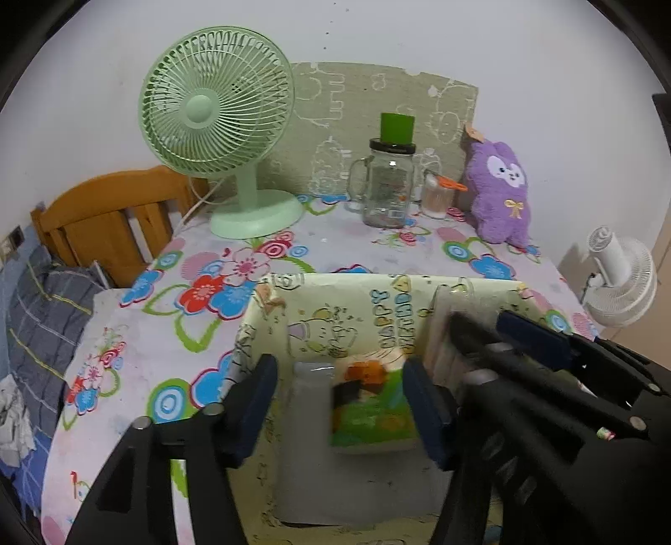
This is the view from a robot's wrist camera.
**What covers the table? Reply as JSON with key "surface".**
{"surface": "floral tablecloth"}

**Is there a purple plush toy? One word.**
Yes

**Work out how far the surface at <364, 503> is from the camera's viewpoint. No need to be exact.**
131 mm

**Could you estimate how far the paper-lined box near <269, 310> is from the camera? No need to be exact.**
151 mm

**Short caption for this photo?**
Gripper over a paper-lined box

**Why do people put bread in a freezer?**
Freezing bread keeps it from going stale or moldy for longer.

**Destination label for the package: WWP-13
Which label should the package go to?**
WWP-13

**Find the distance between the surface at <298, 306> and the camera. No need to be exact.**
166 mm

